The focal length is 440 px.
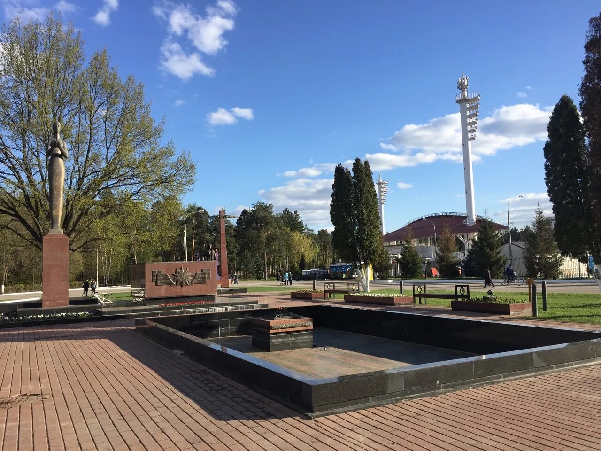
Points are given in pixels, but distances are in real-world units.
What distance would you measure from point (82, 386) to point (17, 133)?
18.6m

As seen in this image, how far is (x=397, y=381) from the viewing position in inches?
207

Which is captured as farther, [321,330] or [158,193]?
[158,193]

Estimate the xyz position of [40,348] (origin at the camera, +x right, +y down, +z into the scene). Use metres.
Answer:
(-5.88, 2.77, 10.00)

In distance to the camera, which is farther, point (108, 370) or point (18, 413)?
point (108, 370)

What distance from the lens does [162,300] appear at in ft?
62.2

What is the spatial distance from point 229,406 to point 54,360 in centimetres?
511

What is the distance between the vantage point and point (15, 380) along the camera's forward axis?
689cm

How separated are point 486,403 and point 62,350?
8.68 metres

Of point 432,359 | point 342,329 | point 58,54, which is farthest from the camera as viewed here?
point 58,54

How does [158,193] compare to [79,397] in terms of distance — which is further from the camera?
[158,193]

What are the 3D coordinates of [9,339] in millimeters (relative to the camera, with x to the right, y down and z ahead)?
(-7628, 2993, 11586)

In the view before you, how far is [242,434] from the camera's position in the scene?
4270mm

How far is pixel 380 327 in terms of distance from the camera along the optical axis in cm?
1159

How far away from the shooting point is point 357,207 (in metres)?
21.2

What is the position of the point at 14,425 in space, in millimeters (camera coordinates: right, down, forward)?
(-3059, 2136, 4730)

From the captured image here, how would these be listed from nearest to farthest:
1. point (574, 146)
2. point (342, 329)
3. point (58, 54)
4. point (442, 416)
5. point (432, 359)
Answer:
point (442, 416)
point (432, 359)
point (342, 329)
point (574, 146)
point (58, 54)

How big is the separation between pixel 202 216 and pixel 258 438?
7545cm

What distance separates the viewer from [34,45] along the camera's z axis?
68.8ft

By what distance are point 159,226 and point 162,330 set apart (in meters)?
14.2

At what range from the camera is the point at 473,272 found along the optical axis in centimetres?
4569

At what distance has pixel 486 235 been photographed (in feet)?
125

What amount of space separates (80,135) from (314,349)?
1771 centimetres
